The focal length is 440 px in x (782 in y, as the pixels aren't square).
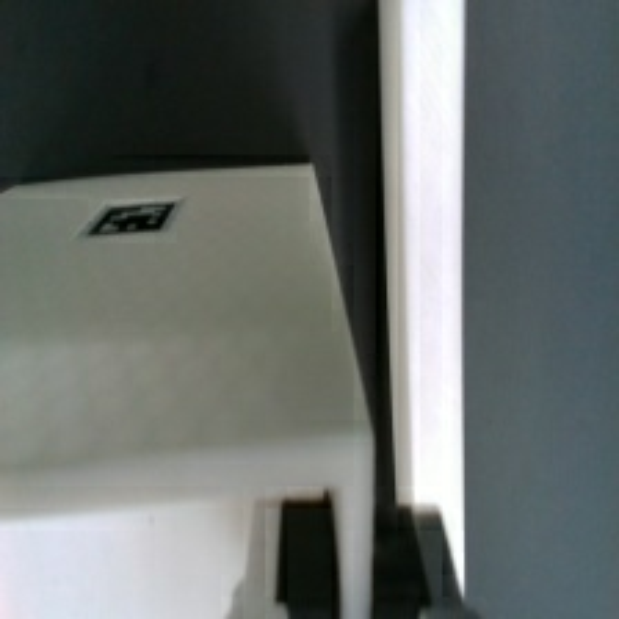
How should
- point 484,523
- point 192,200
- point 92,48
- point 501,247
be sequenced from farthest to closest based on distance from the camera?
point 484,523, point 501,247, point 92,48, point 192,200

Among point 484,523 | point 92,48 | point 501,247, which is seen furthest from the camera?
point 484,523

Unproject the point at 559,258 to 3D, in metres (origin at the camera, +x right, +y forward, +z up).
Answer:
(0.107, 0.191, 0.011)

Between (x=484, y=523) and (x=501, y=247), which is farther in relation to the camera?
(x=484, y=523)

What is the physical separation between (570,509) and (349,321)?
12.7 centimetres

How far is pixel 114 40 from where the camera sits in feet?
0.523

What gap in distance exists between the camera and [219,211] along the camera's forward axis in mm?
127

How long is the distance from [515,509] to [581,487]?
0.110ft

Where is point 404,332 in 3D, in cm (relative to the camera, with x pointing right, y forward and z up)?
(3.4, 16.4, -0.6)

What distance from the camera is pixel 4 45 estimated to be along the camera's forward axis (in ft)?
0.512

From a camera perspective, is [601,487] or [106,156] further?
[601,487]

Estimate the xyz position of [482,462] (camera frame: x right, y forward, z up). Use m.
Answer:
(0.080, 0.208, -0.042)

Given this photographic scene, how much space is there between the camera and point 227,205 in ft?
0.423

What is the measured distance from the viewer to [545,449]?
0.209 m

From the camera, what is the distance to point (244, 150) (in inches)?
6.73

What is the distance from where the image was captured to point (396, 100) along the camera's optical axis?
0.505 ft

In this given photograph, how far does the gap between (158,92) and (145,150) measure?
14 mm

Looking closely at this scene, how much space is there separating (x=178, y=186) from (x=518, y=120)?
0.134m

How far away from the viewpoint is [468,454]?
206 mm

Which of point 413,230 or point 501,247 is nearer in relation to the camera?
point 413,230

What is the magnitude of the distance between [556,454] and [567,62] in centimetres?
10.3

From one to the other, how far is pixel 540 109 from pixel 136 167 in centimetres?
16.1

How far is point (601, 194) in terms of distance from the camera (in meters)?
0.187
